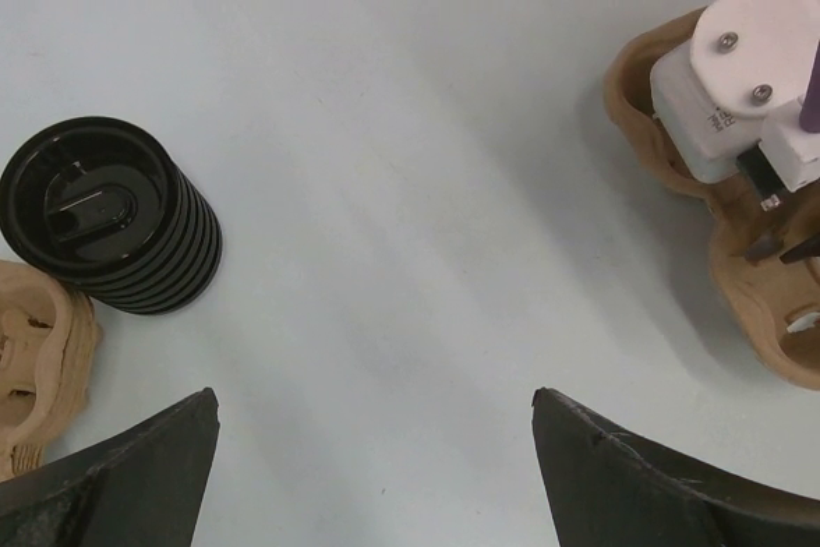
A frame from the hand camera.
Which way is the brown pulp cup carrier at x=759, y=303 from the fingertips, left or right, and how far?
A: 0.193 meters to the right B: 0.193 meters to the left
A: 0.193 meters to the right
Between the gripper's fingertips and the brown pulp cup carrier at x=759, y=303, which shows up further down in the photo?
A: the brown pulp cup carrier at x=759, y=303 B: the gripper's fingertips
B: the gripper's fingertips
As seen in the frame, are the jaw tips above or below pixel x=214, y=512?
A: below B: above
B: above
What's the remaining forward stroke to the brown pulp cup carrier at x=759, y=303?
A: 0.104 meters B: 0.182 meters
A: 0.104 meters
